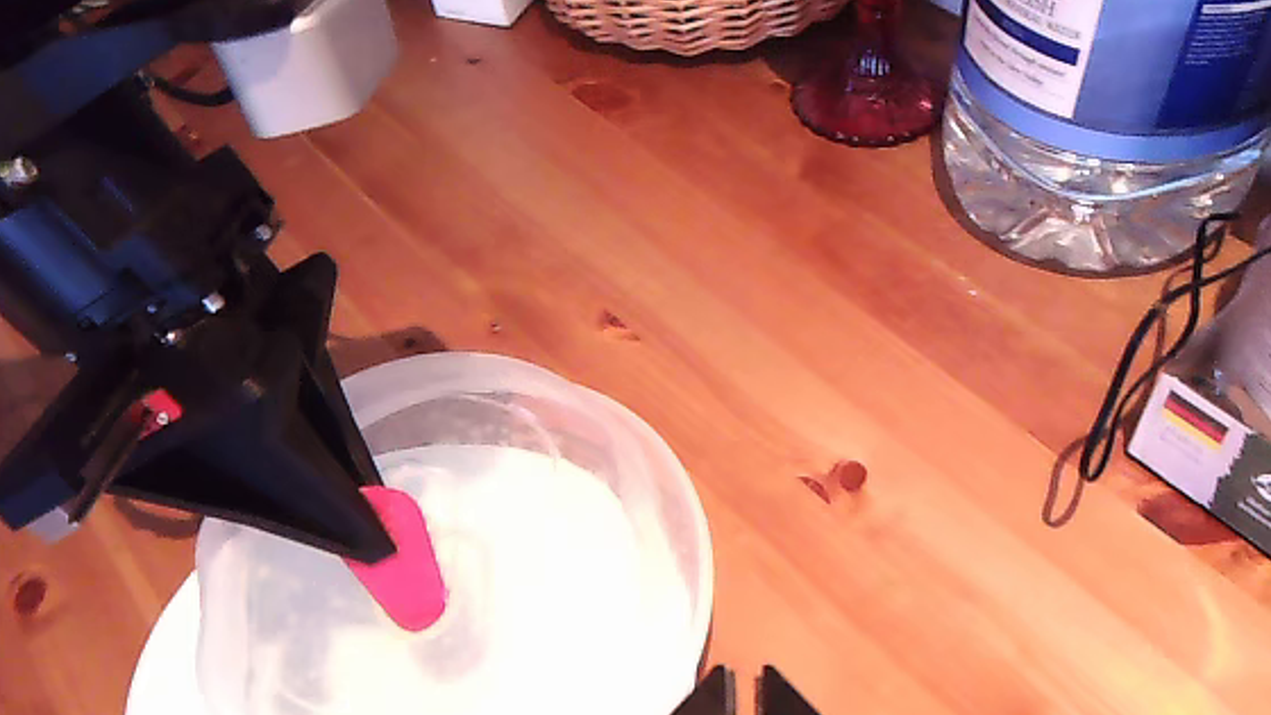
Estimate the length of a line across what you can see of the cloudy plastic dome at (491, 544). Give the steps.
Real span ~ 18.8 cm
Opposite edges: (198, 662), (681, 469)
Span in the image = sqrt((681 - 198)**2 + (662 - 469)**2) = 520 px
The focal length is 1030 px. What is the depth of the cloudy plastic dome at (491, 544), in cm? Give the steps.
Distance from the camera = focal length * real span / span in the image = 1030 * 18.8 / 520 = 37.2 cm
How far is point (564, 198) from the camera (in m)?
0.57
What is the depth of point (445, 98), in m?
0.63
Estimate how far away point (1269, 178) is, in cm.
53.5
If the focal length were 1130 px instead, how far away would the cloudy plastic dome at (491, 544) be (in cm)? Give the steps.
Distance from the camera = focal length * real span / span in the image = 1130 * 18.8 / 520 = 40.9 cm
